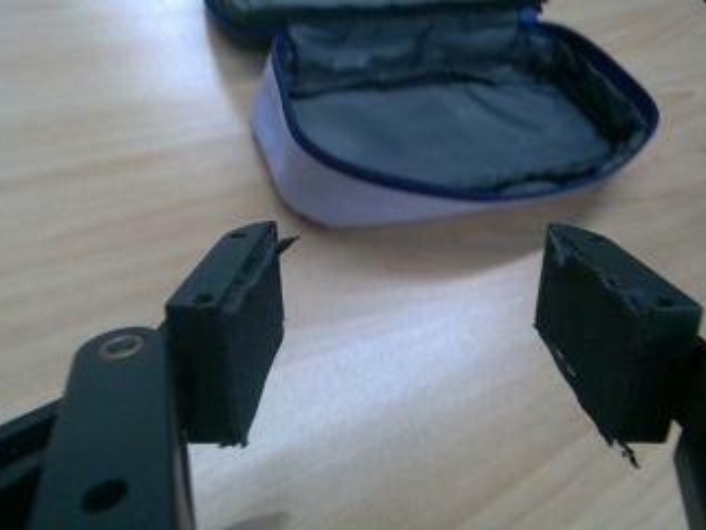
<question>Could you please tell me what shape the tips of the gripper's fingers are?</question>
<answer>The fingertips are blocky and roughly rectangular, with ragged edges.</answer>
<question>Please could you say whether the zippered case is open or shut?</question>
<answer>The zippered case is open.</answer>
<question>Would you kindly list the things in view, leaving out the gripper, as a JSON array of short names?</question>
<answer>["zippered pouch", "wooden surface"]</answer>
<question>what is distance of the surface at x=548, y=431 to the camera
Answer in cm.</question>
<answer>19.4</answer>
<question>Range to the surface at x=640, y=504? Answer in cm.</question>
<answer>18.4</answer>
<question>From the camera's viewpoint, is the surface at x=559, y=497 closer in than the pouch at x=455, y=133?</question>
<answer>Yes</answer>
